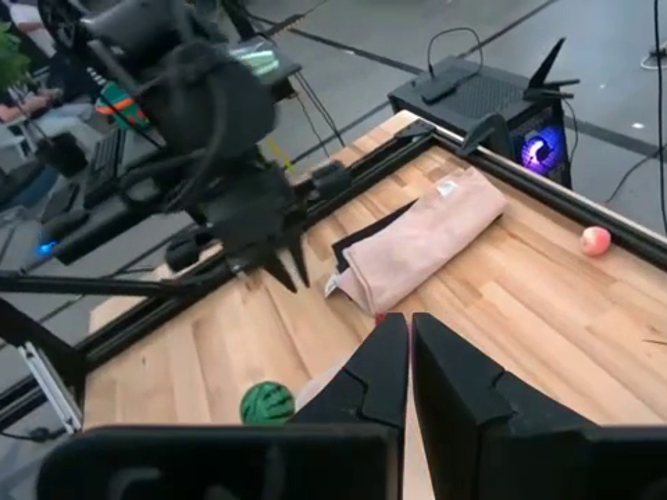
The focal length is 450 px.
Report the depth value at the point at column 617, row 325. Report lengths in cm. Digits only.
43.6

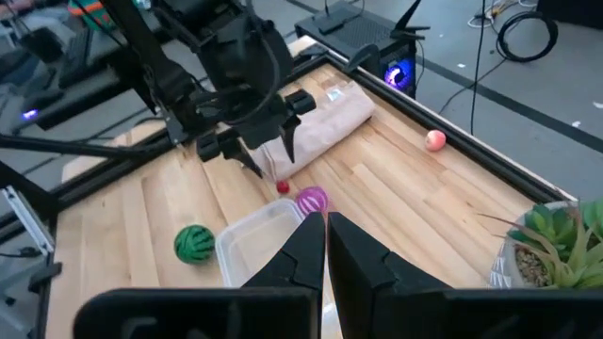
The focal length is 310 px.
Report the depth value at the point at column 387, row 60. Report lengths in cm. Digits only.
114.5

